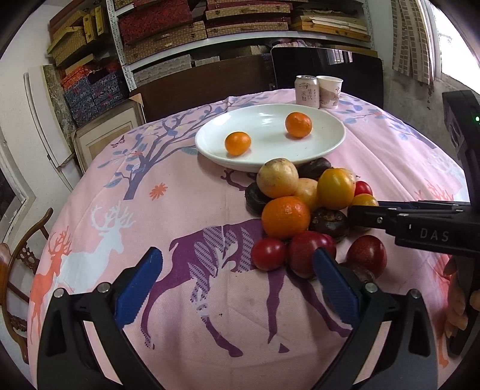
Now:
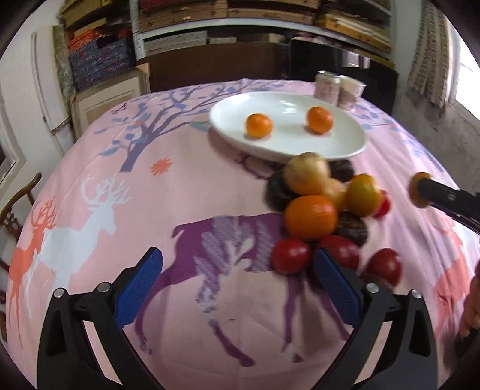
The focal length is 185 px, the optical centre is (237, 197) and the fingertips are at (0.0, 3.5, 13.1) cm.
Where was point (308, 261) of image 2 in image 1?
[285, 257]
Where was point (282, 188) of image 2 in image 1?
[258, 195]
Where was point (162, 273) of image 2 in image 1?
[162, 279]
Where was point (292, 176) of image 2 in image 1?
[262, 183]
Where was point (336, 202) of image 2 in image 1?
[309, 200]
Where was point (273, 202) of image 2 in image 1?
[254, 209]
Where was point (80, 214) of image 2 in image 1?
[92, 239]
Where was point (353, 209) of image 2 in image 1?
[326, 204]
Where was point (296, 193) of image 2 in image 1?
[270, 198]
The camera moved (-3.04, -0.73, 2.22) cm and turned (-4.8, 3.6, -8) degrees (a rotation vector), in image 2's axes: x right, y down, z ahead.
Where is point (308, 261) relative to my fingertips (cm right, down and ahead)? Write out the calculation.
Match in image 1: (285, 257)
Lens distortion: too large to triangulate
Depth by eye ≈ 12.9 cm
Right of the camera ≈ 5.5 cm
Down from the camera ≈ 4.9 cm
From the fingertips = (right, down, depth) - fingertips = (5.5, 4.9, 12.9) - (0.0, 3.5, 13.1) = (5.5, 1.4, -0.2) cm
Between the fingers? no
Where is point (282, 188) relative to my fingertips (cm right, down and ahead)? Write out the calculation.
Match in image 1: (258, 195)
Lens distortion: small
Corrected for the turn = (258, 195) rotated by (4.8, -3.6, 8) degrees = (248, 182)
Shift in x = 248 - 282 = -34 px
Pixels from centre = 248 - 237 = 11 px
Depth = (focal length · move right - pixels from centre · move ahead) / shift = (185 · (-3.04) - 11 · 2.22) / (-34) = (-562.4 - 24.42) / (-34) = -586.82 / (-34) = 17.3 cm
Right of the camera = (x - centre x) · depth / focal length = (282 - 237) · 17.3 / 185 = 4.2 cm
Down from the camera = (y - centre y) · depth / focal length = (188 - 197) · 17.3 / 185 = -0.8 cm
From the fingertips = (right, down, depth) - fingertips = (4.2, -0.8, 17.3) - (0.0, 3.5, 13.1) = (4.2, -4.3, 4.2) cm
Between the fingers? no
